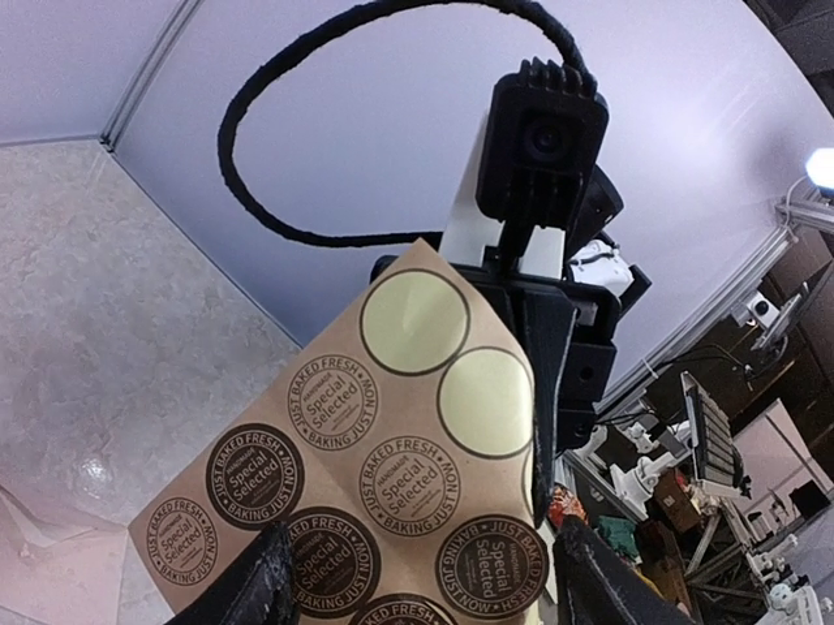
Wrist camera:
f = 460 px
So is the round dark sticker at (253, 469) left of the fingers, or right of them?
left
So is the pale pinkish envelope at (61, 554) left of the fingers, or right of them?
left
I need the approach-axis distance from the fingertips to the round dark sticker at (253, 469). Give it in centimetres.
approx. 1.4 cm
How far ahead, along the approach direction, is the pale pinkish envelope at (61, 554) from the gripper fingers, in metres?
approx. 0.086 m
